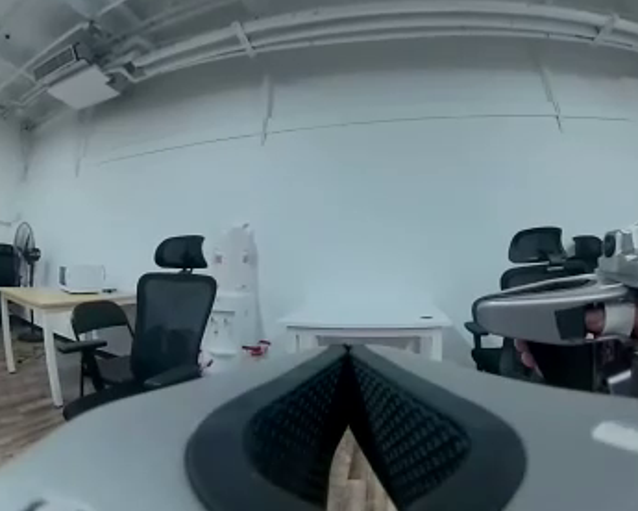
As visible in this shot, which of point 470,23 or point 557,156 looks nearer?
point 470,23

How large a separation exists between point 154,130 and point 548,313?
3.20m

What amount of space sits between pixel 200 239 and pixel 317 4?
2.38 m

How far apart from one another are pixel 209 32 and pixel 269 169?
46.49 inches

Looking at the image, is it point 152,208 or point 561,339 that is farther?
point 152,208

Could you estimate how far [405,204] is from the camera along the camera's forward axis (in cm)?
189.0

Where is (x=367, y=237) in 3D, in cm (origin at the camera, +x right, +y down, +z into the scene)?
(34.0, -12.2, 195.5)

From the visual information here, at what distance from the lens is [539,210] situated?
166.3 centimetres

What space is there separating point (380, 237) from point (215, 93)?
201.9 centimetres

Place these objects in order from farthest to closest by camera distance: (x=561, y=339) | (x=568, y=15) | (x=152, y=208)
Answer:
(x=152, y=208) > (x=568, y=15) > (x=561, y=339)

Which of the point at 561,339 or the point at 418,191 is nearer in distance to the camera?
the point at 561,339

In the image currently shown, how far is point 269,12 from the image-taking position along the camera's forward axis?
6.787ft

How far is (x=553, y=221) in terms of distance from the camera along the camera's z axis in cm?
163.6

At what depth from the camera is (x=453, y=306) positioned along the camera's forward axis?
1820mm

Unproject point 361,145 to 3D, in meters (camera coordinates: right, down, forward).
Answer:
(0.315, -0.825, 1.968)

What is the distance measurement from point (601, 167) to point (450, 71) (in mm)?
1495

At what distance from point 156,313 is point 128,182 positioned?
1.88m

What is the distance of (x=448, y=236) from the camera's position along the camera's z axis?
1822 mm

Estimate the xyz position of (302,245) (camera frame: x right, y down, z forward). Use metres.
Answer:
(-0.124, -0.073, 2.066)

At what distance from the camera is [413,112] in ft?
6.17

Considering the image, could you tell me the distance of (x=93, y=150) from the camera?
2.67 meters

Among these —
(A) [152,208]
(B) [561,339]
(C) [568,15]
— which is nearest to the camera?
(B) [561,339]

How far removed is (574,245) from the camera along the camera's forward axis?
1.59 m
